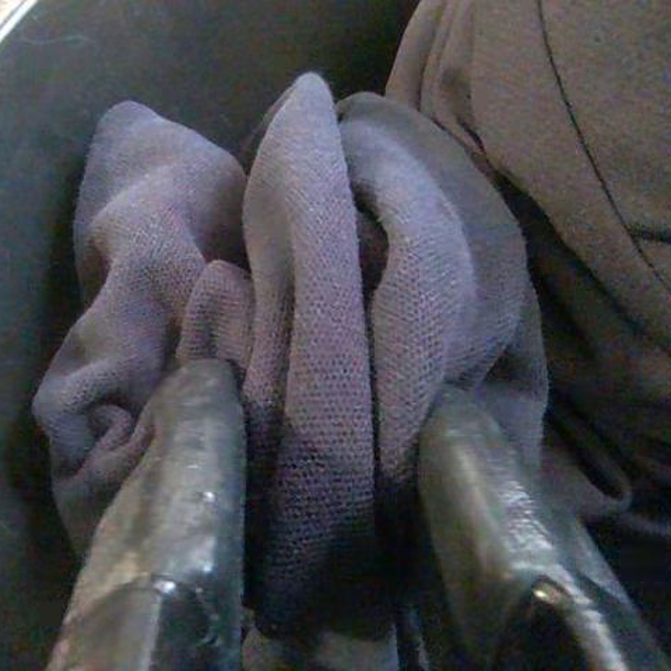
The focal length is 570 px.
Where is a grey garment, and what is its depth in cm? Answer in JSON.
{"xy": [354, 273], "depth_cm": 8.4}
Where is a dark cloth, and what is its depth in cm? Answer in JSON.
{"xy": [575, 101], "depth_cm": 11.0}
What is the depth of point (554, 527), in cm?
5.8
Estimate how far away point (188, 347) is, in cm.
9.7
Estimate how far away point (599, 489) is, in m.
0.14
